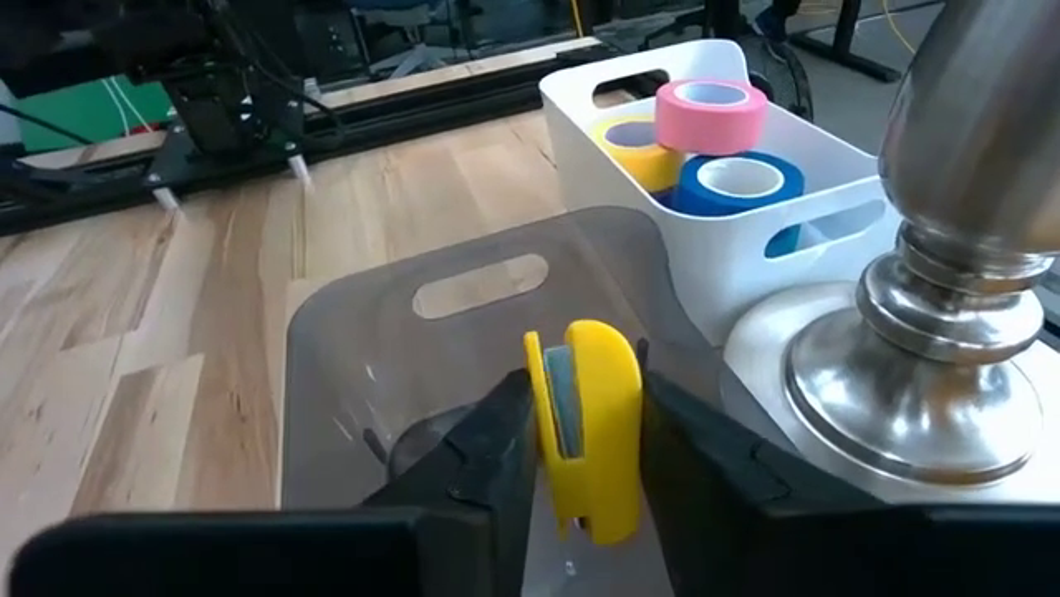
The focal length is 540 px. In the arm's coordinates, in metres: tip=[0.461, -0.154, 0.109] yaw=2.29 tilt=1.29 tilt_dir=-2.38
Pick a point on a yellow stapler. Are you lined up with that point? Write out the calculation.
Yellow stapler: at (592, 422)
Going straight down, the gripper lands at: (592, 390)
Gap right in the image ≈ -0.001 m
Gap up in the image ≈ -0.011 m
Image right, in the arm's axes = (cos(yaw), sin(yaw)) = (cos(2.29), sin(2.29)) = (-0.659, 0.752)
Image up, in the arm's axes = (-sin(yaw), cos(yaw)) = (-0.752, -0.659)
Move = gap right × image right + gap up × image up = -0.001 × (-0.659, 0.752) + (-0.011) × (-0.752, -0.659) = (0.009, 0.006) m
Goal = tip + move = (0.461, -0.154) + (0.009, 0.006) = (0.470, -0.148) m
Length of the move = √(0.009² + 0.006²) = 0.011 m
Lined up (within 0.02 m)? 0.011 < 0.02, so yes
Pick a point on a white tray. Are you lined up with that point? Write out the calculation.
White tray: at (830, 209)
Going straight down, the gripper lands at: (592, 390)
Gap right in the image ≈ 0.101 m
Gap up in the image ≈ 0.117 m
Image right, in the arm's axes = (cos(yaw), sin(yaw)) = (cos(2.29), sin(2.29)) = (-0.659, 0.752)
Image up, in the arm's axes = (-sin(yaw), cos(yaw)) = (-0.752, -0.659)
Move = gap right × image right + gap up × image up = 0.101 × (-0.659, 0.752) + 0.117 × (-0.752, -0.659) = (-0.155, -0.001) m
Goal = tip + move = (0.461, -0.154) + (-0.155, -0.001) = (0.306, -0.155) m
Length of the move = √((-0.155)² + (-0.001)²) = 0.155 m
Lined up (within 0.02 m)? 0.155 ≥ 0.02, so no
